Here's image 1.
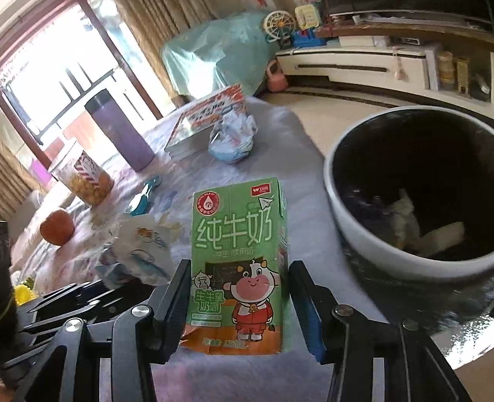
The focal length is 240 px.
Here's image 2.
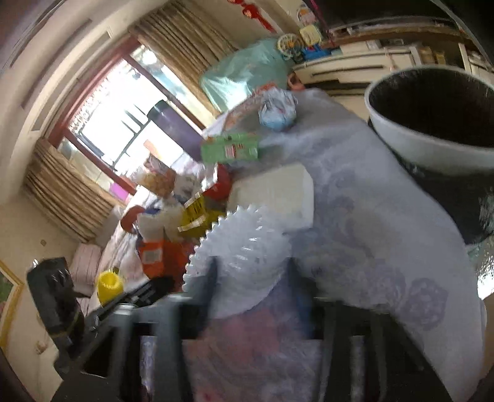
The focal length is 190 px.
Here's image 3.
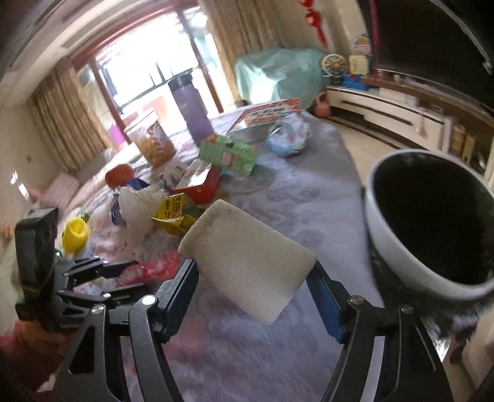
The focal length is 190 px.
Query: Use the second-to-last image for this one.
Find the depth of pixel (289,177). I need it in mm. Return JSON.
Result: {"value_mm": 150}
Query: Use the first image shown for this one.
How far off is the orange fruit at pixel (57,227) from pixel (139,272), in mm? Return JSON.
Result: {"value_mm": 403}
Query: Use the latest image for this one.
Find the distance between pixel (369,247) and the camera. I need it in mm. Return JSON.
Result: {"value_mm": 128}
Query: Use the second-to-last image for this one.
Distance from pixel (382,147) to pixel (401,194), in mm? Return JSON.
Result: {"value_mm": 50}
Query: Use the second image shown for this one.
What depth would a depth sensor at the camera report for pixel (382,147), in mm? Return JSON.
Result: {"value_mm": 122}
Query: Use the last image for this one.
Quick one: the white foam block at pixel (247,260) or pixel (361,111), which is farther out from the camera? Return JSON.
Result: {"value": "pixel (361,111)"}
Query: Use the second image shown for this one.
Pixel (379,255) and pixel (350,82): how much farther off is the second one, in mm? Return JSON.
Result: {"value_mm": 875}
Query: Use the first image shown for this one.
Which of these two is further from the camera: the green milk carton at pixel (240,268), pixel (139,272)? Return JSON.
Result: {"value": "pixel (139,272)"}
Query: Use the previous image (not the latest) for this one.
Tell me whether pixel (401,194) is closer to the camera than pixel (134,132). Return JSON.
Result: {"value": true}
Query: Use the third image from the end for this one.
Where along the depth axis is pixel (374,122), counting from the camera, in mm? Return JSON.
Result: {"value_mm": 206}
